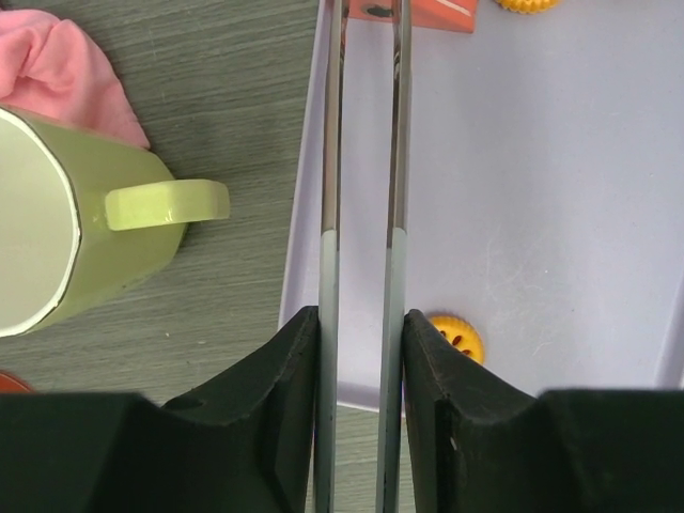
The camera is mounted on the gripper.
The 3D distance between the surface at 609,89 and the surface at 463,26 comes to 3.2 inches.
The camera sees the surface at 366,437 at a depth of 10.9 inches.
Looking through the camera, the surface at 346,289 is about 10.3 inches away.
The camera depth at the surface at 609,89 is 9.0 inches.
The surface at 647,191 has a depth from the camera of 9.2 inches.
